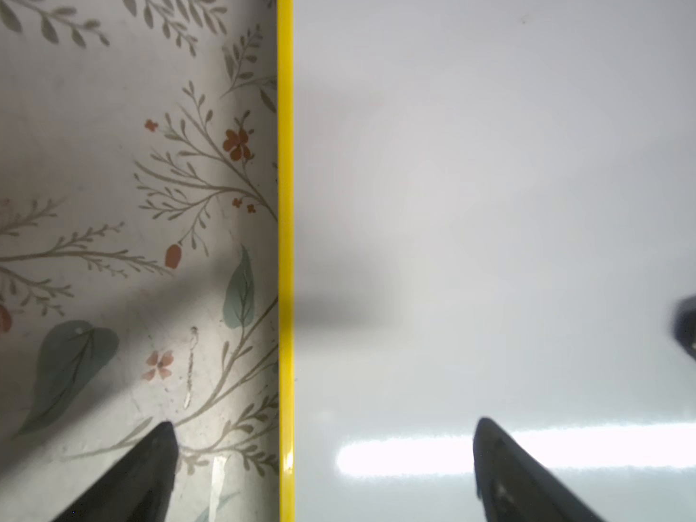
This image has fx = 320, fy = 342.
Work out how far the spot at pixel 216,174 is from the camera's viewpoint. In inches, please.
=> 4.9 in
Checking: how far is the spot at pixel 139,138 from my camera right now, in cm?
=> 10.6 cm
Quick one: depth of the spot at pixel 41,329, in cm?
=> 9.0 cm
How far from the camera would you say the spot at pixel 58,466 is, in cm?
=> 9.4 cm
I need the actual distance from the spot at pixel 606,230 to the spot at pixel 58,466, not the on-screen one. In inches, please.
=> 8.3 in
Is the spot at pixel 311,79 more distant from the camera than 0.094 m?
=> yes
